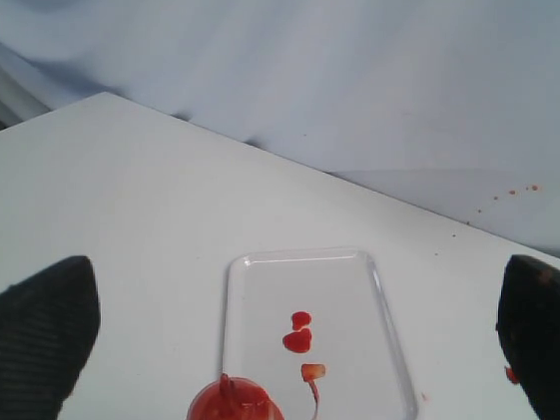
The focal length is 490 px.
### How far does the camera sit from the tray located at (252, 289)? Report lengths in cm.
63

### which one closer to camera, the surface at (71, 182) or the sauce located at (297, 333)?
sauce located at (297, 333)

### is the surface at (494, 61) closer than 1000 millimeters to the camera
Yes

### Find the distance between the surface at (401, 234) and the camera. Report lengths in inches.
28

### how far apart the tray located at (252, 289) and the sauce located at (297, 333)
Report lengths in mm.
90

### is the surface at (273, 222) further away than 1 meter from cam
No

